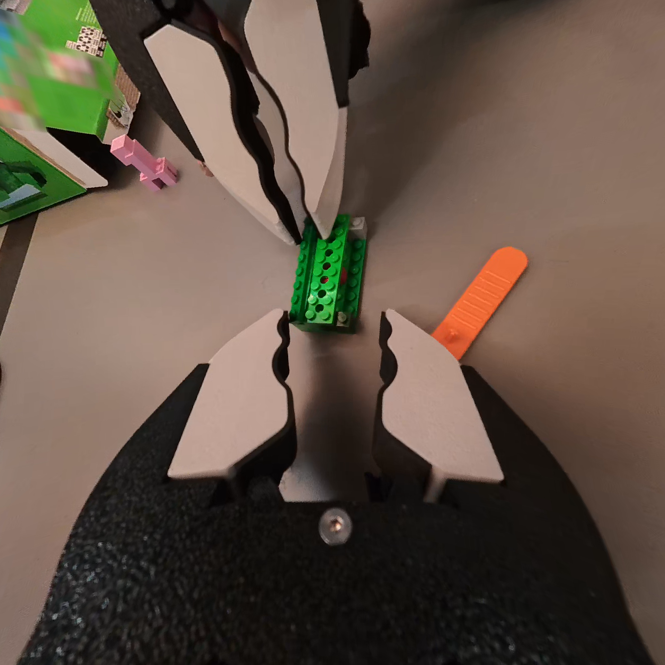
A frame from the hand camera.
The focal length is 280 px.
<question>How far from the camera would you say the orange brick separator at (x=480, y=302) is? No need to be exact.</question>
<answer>Maybe 13 centimetres.</answer>
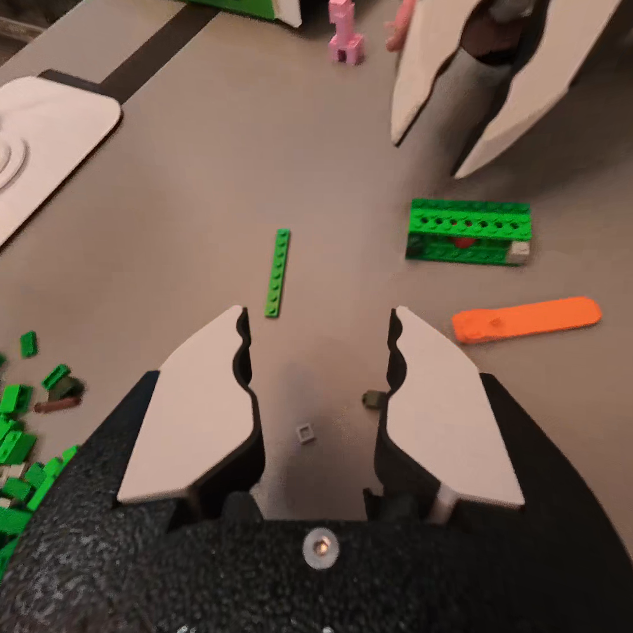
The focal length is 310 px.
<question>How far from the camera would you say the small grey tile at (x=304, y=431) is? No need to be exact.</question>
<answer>Maybe 16 centimetres.</answer>
